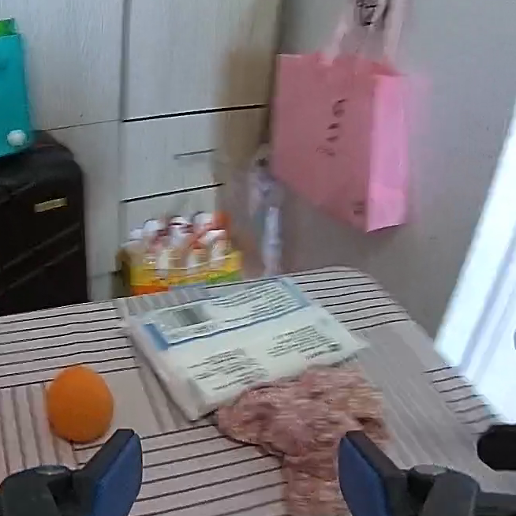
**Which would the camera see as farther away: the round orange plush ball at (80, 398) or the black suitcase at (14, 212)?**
the black suitcase

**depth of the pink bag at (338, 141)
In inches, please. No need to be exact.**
38 in

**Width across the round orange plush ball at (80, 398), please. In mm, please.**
39 mm

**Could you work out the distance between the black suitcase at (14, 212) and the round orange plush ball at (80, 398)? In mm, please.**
667 mm

